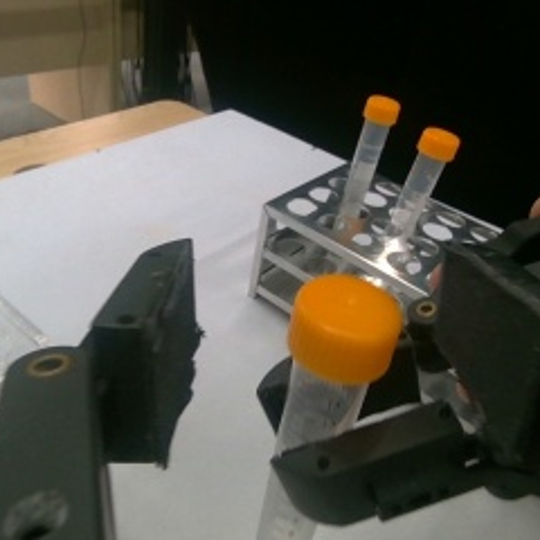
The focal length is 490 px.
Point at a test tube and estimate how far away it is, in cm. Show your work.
Position in the image: (437, 145)
Endpoints: (391, 238), (445, 131)
Size in pixels = √((445 − 391)² + (238 − 131)²) = 120 px
Real size ≈ 6.6 cm
Depth = focal length × real size / size in pixels = 490 × 6.6 / 120 = 26.9 cm
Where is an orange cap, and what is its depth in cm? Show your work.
Position in the image: (345, 316)
Endpoints: (293, 312), (395, 346)
Size in pixels = √((395 − 293)² + (346 − 312)²) = 108 px
Real size ≈ 2.1 cm
Depth = focal length × real size / size in pixels = 490 × 2.1 / 108 = 9.5 cm
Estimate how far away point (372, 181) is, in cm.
33.8
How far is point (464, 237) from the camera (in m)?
0.296
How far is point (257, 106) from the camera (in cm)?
140.0
